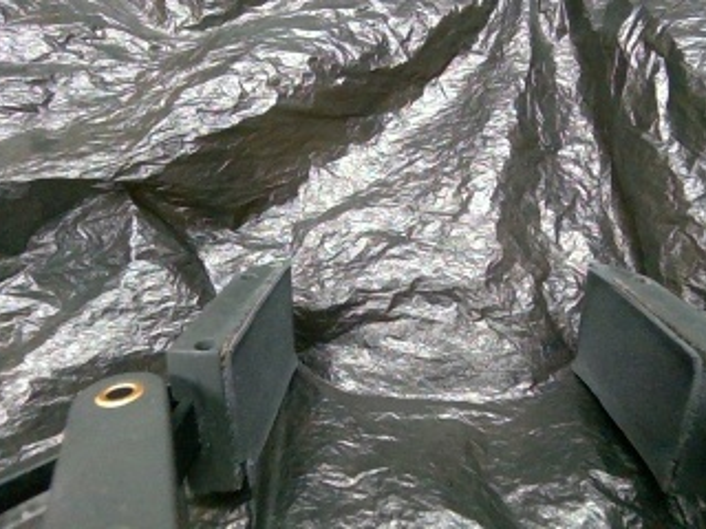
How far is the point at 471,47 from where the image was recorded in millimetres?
153

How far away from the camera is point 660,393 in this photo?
71 millimetres

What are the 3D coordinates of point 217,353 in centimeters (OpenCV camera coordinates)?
(-1.9, 1.2, 6.8)

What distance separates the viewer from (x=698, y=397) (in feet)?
0.210

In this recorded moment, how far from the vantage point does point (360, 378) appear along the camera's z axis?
0.383 feet

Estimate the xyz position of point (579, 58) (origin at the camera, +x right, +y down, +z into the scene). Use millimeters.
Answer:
(75, -69, 153)

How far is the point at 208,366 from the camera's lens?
6.9cm

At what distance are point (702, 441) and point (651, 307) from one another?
2.1cm

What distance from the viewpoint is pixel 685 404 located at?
6.6cm

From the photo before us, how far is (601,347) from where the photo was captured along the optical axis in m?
0.086

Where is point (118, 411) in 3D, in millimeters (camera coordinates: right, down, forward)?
(-29, 18, 62)

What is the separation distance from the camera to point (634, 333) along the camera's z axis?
77 millimetres

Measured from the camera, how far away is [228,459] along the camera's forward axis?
0.072m

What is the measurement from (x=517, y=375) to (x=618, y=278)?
0.131 ft
